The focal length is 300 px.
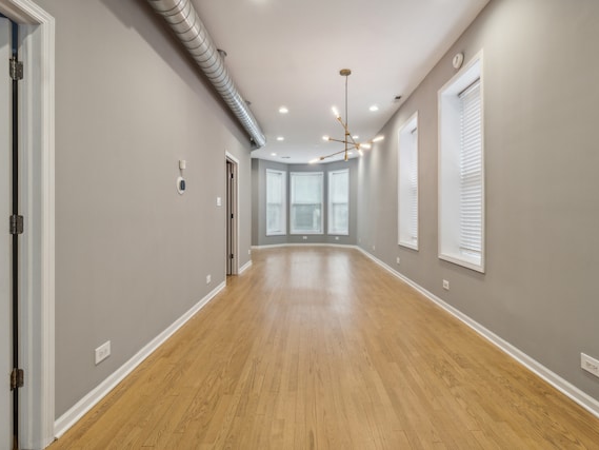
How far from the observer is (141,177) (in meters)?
2.52

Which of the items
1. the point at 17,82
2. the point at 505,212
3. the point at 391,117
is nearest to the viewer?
the point at 17,82

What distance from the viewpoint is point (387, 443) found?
1.56m

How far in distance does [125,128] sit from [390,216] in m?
5.47

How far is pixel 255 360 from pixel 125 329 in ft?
3.31

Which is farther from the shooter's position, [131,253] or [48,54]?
[131,253]

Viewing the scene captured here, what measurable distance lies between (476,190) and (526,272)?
4.33 ft

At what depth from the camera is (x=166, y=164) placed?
2.98m

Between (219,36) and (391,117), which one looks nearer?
(219,36)

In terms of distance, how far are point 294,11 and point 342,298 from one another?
353 cm

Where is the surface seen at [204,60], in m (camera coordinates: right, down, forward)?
(-1.00, -1.74, 3.24)

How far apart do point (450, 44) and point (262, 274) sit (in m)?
4.81

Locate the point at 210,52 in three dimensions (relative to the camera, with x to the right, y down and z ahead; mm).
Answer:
(-920, -1781, 3159)

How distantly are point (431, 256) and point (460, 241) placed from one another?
0.58 m

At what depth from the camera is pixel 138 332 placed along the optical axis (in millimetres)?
2475

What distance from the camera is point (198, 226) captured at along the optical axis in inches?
153

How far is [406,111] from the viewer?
534cm

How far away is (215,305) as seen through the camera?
4098 mm

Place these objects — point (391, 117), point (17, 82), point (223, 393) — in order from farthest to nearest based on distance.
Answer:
point (391, 117) → point (223, 393) → point (17, 82)

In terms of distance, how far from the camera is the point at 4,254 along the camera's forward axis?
1.52 metres

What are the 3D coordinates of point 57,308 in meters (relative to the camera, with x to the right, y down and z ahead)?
(-1.29, 0.44, 1.65)

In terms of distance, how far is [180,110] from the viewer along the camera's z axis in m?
3.28

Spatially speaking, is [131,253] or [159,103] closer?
[131,253]
